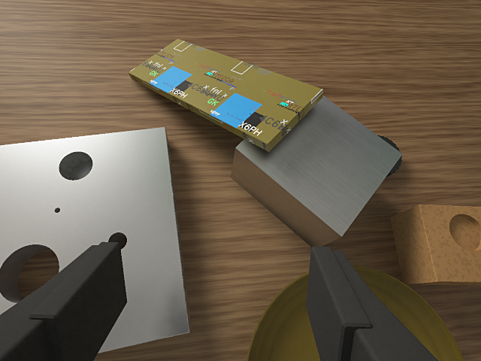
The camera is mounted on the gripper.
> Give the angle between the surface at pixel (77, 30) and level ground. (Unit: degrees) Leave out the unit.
0
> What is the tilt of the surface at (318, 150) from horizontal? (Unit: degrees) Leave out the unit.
0
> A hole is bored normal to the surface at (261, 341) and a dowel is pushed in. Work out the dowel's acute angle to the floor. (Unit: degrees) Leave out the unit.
57
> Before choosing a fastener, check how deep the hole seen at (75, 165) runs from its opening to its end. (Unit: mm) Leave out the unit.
21
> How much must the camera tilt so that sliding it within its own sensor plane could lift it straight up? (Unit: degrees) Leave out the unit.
67
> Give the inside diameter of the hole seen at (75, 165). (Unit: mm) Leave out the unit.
28
